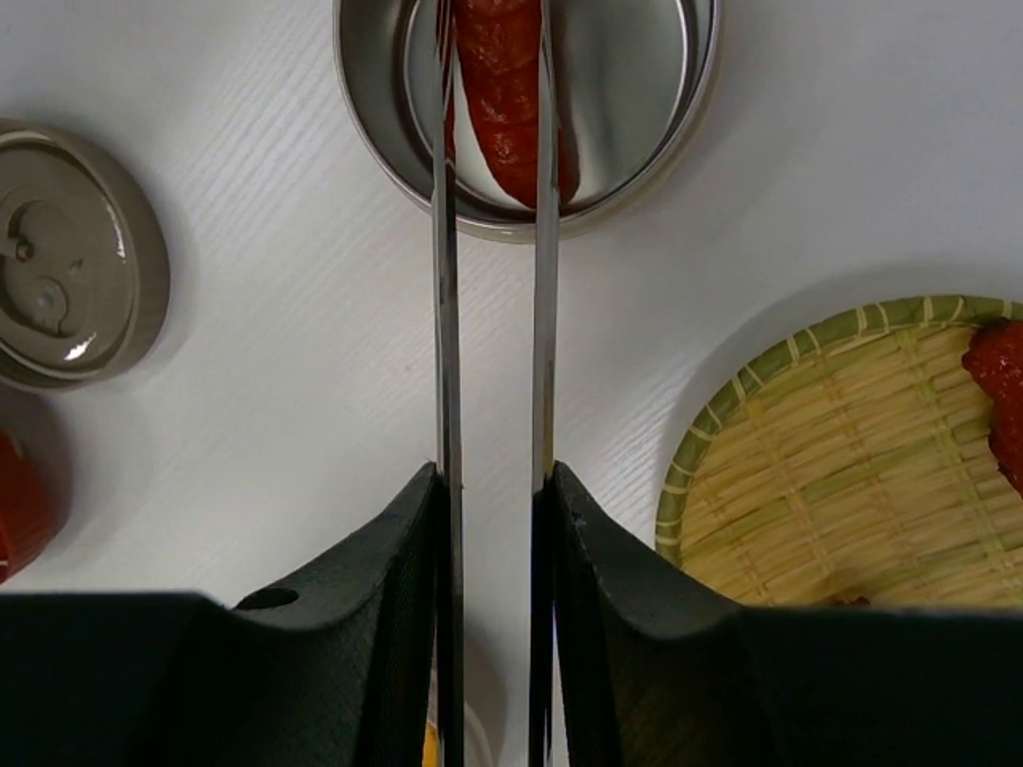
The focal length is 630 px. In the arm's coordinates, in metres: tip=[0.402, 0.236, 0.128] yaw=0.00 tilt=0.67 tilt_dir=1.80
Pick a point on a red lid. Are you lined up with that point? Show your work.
Red lid: pixel (26, 512)
Spot straight below the gripper: (543, 383)
Error right in the picture: about -0.240 m
Error up in the picture: about -0.070 m
Picture right, in the arm's axes = (cos(yaw), sin(yaw)) = (cos(0.00), sin(0.00)) = (1.000, 0.000)
Picture up, in the arm's axes = (-sin(yaw), cos(yaw)) = (0.000, 1.000)
Move = error right * picture right + error up * picture up = -0.240 * (1.000, 0.000) + (-0.070) * (0.000, 1.000) = (-0.240, -0.070) m
Target = tip + move = (0.402, 0.236) + (-0.240, -0.070) = (0.162, 0.166) m
Length of the move = sqrt((-0.240)^2 + (-0.070)^2) = 0.250 m
Lined up (within 0.02 m)? 0.250 >= 0.02, so no
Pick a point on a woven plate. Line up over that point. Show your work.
Woven plate: pixel (836, 475)
Spot straight below the gripper: (543, 383)
Error right in the picture: about 0.110 m
Error up in the picture: about -0.027 m
Picture right, in the arm's axes = (cos(yaw), sin(yaw)) = (cos(0.00), sin(0.00)) = (1.000, 0.000)
Picture up, in the arm's axes = (-sin(yaw), cos(yaw)) = (0.000, 1.000)
Move = error right * picture right + error up * picture up = 0.110 * (1.000, 0.000) + (-0.027) * (0.000, 1.000) = (0.110, -0.027) m
Target = tip + move = (0.402, 0.236) + (0.110, -0.027) = (0.512, 0.209) m
Length of the move = sqrt(0.110^2 + (-0.027)^2) = 0.113 m
Lined up already (within 0.02 m)? 0.113 >= 0.02, so no
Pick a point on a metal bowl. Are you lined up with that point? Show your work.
Metal bowl: pixel (633, 64)
Spot straight below the gripper: (543, 383)
Error right in the picture: about 0.029 m
Error up in the picture: about 0.114 m
Picture right, in the arm's axes = (cos(yaw), sin(yaw)) = (cos(0.00), sin(0.00)) = (1.000, 0.000)
Picture up, in the arm's axes = (-sin(yaw), cos(yaw)) = (0.000, 1.000)
Move = error right * picture right + error up * picture up = 0.029 * (1.000, 0.000) + 0.114 * (0.000, 1.000) = (0.029, 0.114) m
Target = tip + move = (0.402, 0.236) + (0.029, 0.114) = (0.431, 0.350) m
Length of the move = sqrt(0.029^2 + 0.114^2) = 0.118 m
Lined up (within 0.02 m)? 0.118 >= 0.02, so no
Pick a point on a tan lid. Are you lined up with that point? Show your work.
Tan lid: pixel (83, 251)
Spot straight below the gripper: (543, 383)
Error right in the picture: about -0.202 m
Error up in the picture: about 0.049 m
Picture right, in the arm's axes = (cos(yaw), sin(yaw)) = (cos(0.00), sin(0.00)) = (1.000, 0.000)
Picture up, in the arm's axes = (-sin(yaw), cos(yaw)) = (0.000, 1.000)
Move = error right * picture right + error up * picture up = -0.202 * (1.000, 0.000) + 0.049 * (0.000, 1.000) = (-0.202, 0.049) m
Target = tip + move = (0.402, 0.236) + (-0.202, 0.049) = (0.200, 0.285) m
Length of the move = sqrt((-0.202)^2 + 0.049^2) = 0.208 m
Lined up (within 0.02 m)? 0.208 >= 0.02, so no
